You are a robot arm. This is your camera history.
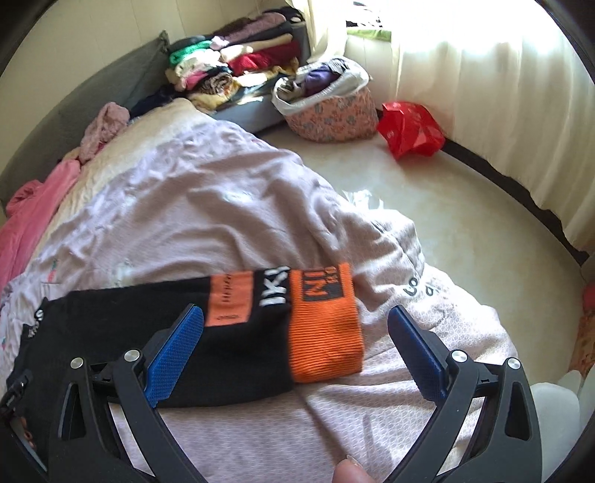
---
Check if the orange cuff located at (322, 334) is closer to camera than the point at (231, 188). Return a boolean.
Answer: true
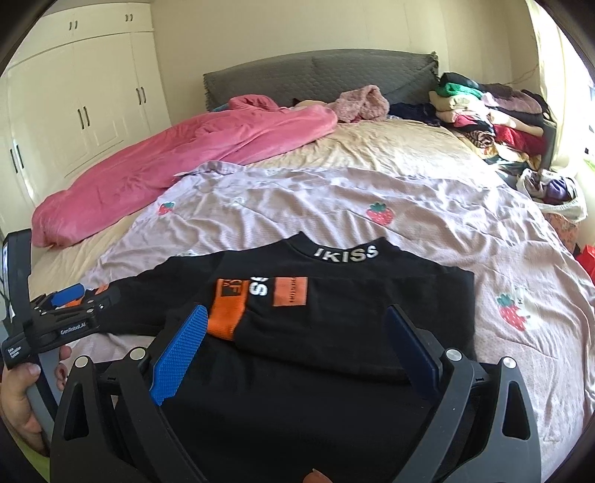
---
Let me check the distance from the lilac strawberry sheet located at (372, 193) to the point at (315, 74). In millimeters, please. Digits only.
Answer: 1707
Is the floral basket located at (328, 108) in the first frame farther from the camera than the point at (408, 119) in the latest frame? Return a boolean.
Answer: false
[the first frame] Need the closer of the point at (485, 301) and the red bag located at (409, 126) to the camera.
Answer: point at (485, 301)
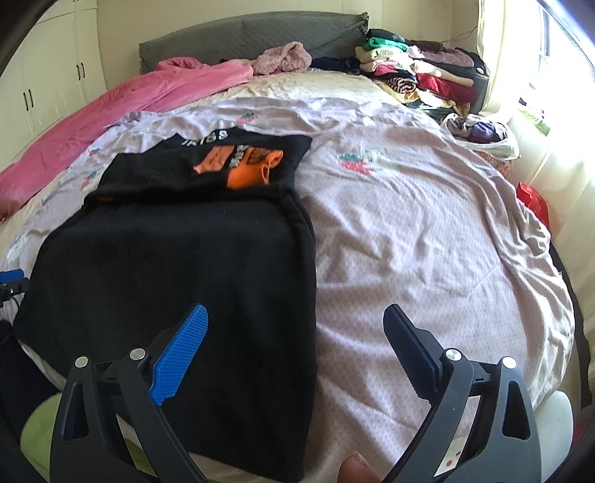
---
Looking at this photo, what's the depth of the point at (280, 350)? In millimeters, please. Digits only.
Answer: 141
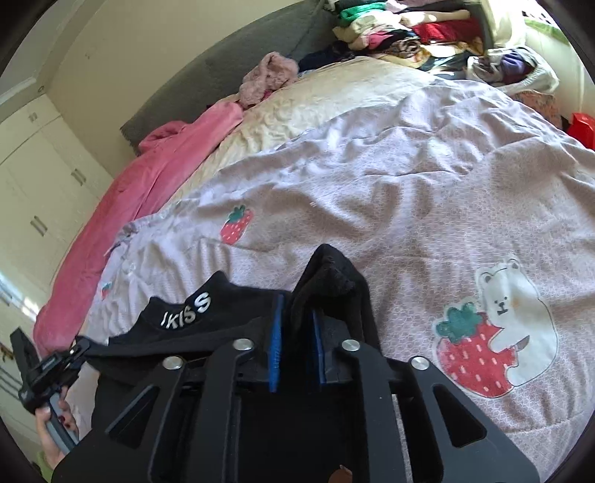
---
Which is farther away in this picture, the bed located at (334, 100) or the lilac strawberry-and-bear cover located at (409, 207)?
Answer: bed
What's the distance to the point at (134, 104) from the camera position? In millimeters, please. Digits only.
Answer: 1521
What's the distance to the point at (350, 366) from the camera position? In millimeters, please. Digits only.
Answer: 69
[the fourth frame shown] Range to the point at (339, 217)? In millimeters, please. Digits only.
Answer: 210
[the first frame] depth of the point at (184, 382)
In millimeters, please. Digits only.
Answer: 139
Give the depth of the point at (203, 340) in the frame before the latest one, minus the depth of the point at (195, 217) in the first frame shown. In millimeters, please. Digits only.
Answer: -114
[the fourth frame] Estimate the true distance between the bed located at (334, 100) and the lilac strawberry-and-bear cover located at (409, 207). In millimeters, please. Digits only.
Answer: 522
